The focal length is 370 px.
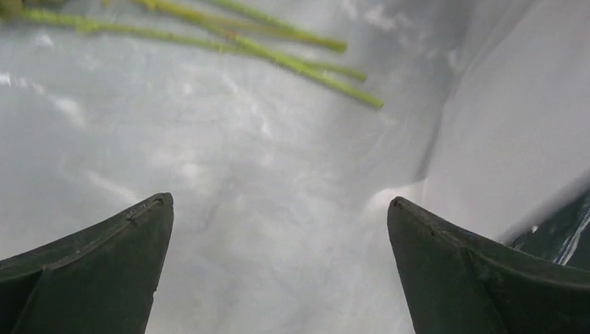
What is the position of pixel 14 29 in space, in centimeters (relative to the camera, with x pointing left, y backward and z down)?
(20.0, -25.0, -9.8)

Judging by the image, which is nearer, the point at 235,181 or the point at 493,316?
the point at 493,316

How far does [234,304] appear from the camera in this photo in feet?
0.99

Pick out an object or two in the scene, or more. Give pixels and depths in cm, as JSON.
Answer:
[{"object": "stems", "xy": [272, 53], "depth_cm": 28.4}]

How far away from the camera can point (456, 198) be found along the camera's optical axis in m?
0.33

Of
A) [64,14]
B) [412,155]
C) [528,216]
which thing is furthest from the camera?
[528,216]

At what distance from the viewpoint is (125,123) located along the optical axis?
0.889ft

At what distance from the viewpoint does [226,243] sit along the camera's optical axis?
0.29 meters

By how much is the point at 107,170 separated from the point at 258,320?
0.563ft

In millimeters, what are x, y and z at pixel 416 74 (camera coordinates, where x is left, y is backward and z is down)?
(-104, -313, -79)

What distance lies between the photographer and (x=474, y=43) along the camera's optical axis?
321 millimetres

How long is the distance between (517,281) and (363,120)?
0.806 ft

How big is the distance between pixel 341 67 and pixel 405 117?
0.07 metres

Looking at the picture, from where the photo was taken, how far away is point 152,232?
0.412 ft

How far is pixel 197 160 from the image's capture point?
0.28m

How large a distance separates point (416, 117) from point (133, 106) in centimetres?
23.0

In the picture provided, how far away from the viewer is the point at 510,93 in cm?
33.1

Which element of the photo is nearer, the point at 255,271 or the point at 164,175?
the point at 164,175
